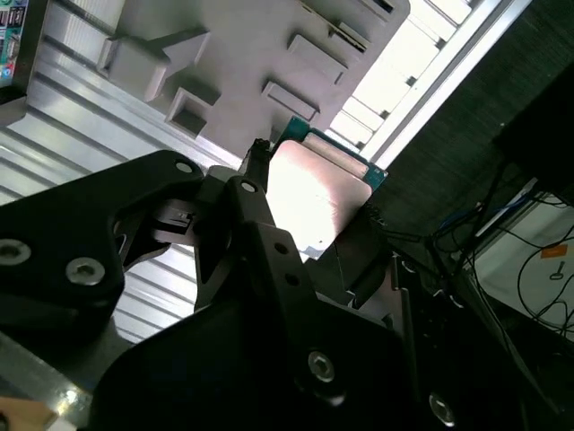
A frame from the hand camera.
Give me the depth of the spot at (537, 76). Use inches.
43.1 inches
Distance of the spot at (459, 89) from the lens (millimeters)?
1125 millimeters
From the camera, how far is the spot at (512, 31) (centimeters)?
103.3 centimeters
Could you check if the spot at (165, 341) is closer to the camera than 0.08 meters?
yes
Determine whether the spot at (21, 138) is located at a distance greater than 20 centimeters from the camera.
yes
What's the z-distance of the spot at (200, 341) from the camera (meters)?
0.065 meters
